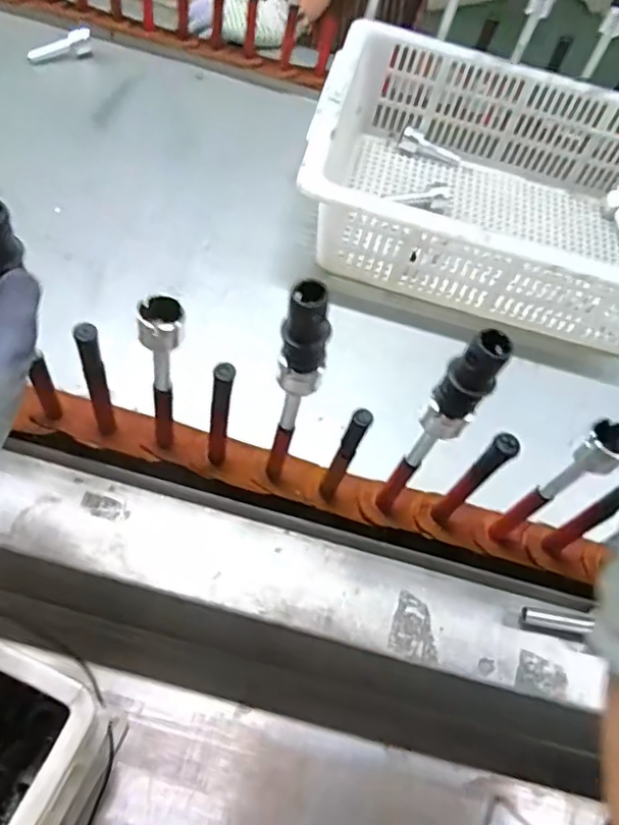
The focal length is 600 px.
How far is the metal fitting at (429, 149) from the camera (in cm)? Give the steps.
Edges: (400, 135), (460, 165)
Actual span ~ 9.7 cm
Span in the image = sqrt((460 - 400)**2 + (165 - 135)**2) = 67 px
Distance from the camera = focal length * actual span / span in the image = 600 * 9.7 / 67 = 86.9 cm
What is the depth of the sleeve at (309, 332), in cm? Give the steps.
Edges: (305, 279), (305, 374)
Actual span ~ 6.1 cm
Span in the image = 374 - 279 = 95 px
Distance from the camera = focal length * actual span / span in the image = 600 * 6.1 / 95 = 38.5 cm
